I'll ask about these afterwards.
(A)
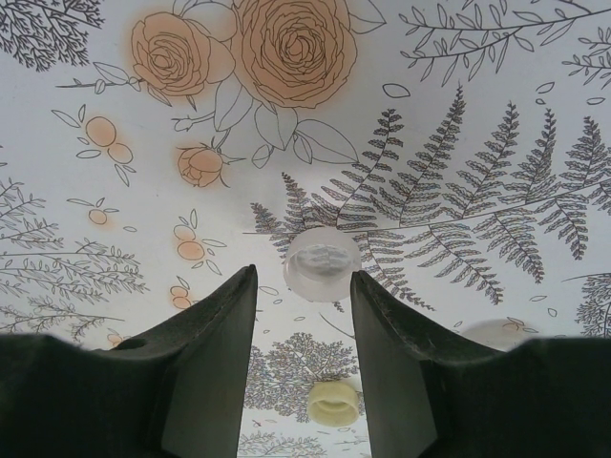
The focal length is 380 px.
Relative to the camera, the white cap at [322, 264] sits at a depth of 0.162 metres.
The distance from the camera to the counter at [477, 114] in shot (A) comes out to 0.125 metres.
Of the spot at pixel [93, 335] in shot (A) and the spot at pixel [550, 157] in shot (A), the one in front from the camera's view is the spot at pixel [550, 157] in shot (A).
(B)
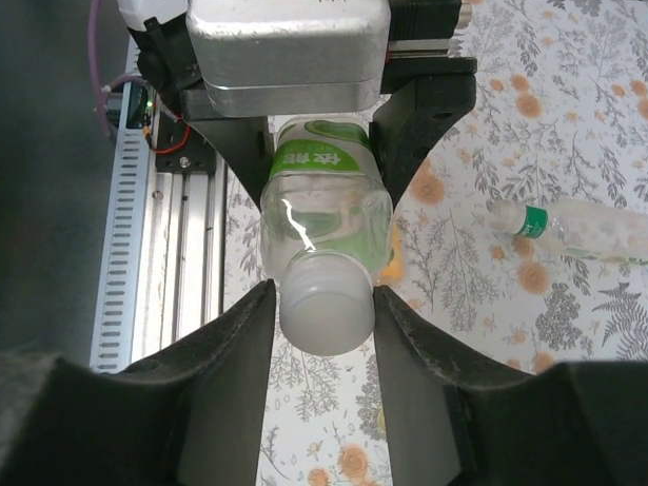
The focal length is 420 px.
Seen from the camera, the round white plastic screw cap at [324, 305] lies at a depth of 0.133 metres.
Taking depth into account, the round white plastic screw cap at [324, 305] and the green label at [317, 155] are 0.080 metres apart.
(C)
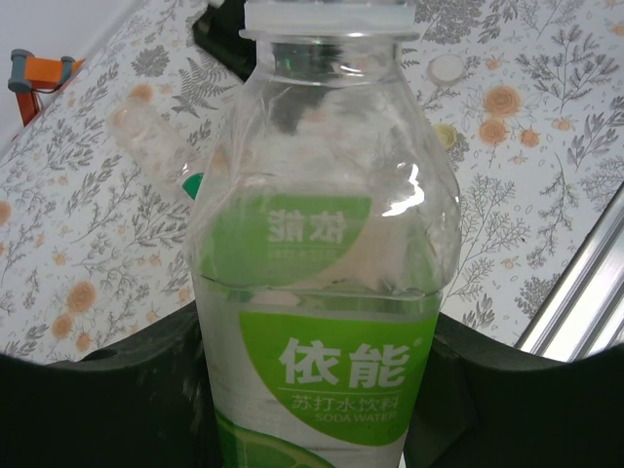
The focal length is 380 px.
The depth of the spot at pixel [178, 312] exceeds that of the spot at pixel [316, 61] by 0.026 metres.
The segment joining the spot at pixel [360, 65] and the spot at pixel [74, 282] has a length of 0.527 metres.
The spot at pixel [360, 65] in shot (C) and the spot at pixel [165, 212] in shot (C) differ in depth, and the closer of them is the spot at pixel [360, 65] in shot (C).
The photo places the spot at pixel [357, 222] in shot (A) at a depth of 0.154 metres.
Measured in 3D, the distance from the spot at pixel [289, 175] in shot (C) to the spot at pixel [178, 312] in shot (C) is 0.050 metres.
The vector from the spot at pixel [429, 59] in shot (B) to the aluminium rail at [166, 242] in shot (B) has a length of 0.406 metres.
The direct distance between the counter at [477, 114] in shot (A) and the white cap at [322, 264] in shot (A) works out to 0.083 metres.
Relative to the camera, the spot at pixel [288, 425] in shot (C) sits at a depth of 0.084 metres.
